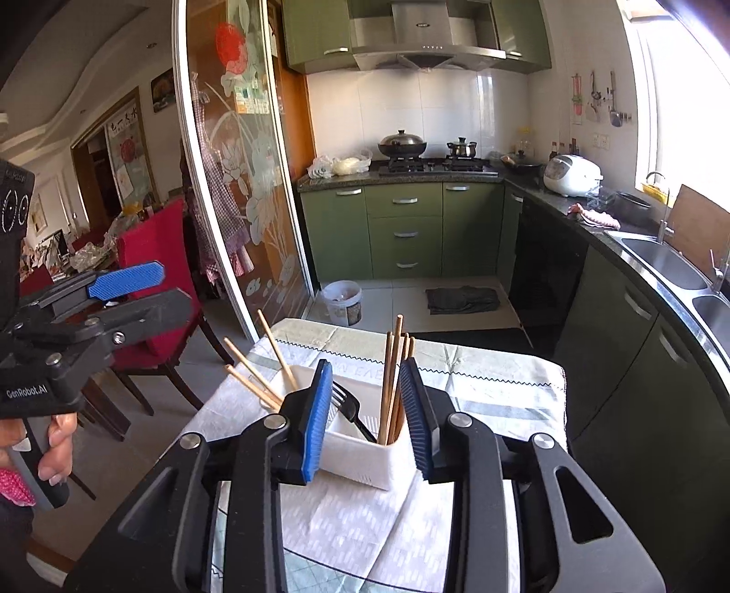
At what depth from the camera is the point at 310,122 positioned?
1.79 m

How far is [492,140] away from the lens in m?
1.72

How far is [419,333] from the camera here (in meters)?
1.58

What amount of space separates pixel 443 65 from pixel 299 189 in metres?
1.39

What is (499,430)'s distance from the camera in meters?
0.34

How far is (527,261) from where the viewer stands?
1.26 m

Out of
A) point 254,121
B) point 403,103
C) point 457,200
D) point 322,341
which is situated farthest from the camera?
point 403,103

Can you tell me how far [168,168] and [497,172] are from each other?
9.235 feet

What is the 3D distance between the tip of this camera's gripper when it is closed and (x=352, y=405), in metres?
0.17

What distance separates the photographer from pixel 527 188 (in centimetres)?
118.8

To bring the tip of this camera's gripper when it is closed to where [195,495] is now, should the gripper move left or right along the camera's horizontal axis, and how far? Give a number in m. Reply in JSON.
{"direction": "left", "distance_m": 0.043}

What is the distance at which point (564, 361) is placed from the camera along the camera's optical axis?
91.9 cm

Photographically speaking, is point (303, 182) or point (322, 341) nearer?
point (322, 341)

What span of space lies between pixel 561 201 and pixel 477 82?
1260 mm

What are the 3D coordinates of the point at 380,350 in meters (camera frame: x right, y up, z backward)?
(0.032, -0.091, -0.513)

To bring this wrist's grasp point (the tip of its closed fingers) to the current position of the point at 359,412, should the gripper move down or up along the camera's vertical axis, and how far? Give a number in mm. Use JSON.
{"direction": "down", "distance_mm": 82}

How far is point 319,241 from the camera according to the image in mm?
1794

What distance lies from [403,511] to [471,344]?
128.9cm

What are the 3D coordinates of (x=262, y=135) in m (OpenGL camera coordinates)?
(-0.497, 0.819, -1.151)

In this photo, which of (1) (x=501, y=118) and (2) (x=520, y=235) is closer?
(2) (x=520, y=235)

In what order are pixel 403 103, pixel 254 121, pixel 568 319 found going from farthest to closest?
1. pixel 403 103
2. pixel 254 121
3. pixel 568 319

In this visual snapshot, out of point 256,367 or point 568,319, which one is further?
point 568,319

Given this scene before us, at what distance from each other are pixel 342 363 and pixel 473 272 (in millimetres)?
1579

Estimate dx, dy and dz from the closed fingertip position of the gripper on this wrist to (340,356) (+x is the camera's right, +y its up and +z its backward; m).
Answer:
(-0.042, -0.066, -0.383)

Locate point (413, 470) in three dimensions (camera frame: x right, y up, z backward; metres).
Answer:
(0.066, -0.222, -0.316)

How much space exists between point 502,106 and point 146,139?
3226 mm

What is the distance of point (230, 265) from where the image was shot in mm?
933
